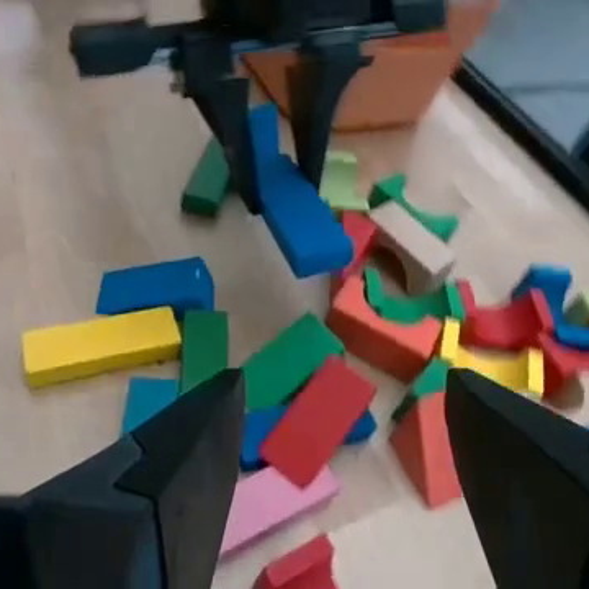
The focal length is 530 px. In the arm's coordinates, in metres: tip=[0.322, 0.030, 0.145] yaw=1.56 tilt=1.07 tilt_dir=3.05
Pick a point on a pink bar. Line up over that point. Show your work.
Pink bar: at (270, 499)
Going straight down, the gripper lands at: (271, 556)
Gap right in the image: about 0.001 m
Gap up in the image: about 0.028 m
Image right, in the arm's axes = (cos(yaw), sin(yaw)) = (cos(1.56), sin(1.56)) = (0.011, 1.000)
Image up, in the arm's axes = (-sin(yaw), cos(yaw)) = (-1.000, 0.011)
Move = gap right * image right + gap up * image up = 0.001 * (0.011, 1.000) + 0.028 * (-1.000, 0.011) = (-0.028, 0.001) m
New position = tip + move = (0.322, 0.030) + (-0.028, 0.001) = (0.294, 0.031) m
Distance to move = sqrt((-0.028)^2 + 0.001^2) = 0.028 m
Lined up before the move (within 0.02 m)? 0.028 >= 0.02, so no
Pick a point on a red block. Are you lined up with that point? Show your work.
Red block: at (329, 406)
Going straight down, the gripper lands at: (271, 556)
Gap right in the image: about 0.026 m
Gap up in the image: about 0.068 m
Image right, in the arm's axes = (cos(yaw), sin(yaw)) = (cos(1.56), sin(1.56)) = (0.011, 1.000)
Image up, in the arm's axes = (-sin(yaw), cos(yaw)) = (-1.000, 0.011)
Move = gap right * image right + gap up * image up = 0.026 * (0.011, 1.000) + 0.068 * (-1.000, 0.011) = (-0.068, 0.027) m
New position = tip + move = (0.322, 0.030) + (-0.068, 0.027) = (0.254, 0.057) m
Distance to move = sqrt((-0.068)^2 + 0.027^2) = 0.073 m
Lined up (within 0.02 m)? 0.073 >= 0.02, so no
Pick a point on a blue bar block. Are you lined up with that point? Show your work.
Blue bar block: at (172, 283)
Going straight down, the gripper lands at: (271, 556)
Gap right in the image: about -0.059 m
Gap up in the image: about 0.140 m
Image right, in the arm's axes = (cos(yaw), sin(yaw)) = (cos(1.56), sin(1.56)) = (0.011, 1.000)
Image up, in the arm's axes = (-sin(yaw), cos(yaw)) = (-1.000, 0.011)
Move = gap right * image right + gap up * image up = -0.059 * (0.011, 1.000) + 0.140 * (-1.000, 0.011) = (-0.141, -0.057) m
New position = tip + move = (0.322, 0.030) + (-0.141, -0.057) = (0.181, -0.027) m
Distance to move = sqrt((-0.141)^2 + (-0.057)^2) = 0.152 m
Lined up (within 0.02 m)? 0.152 >= 0.02, so no
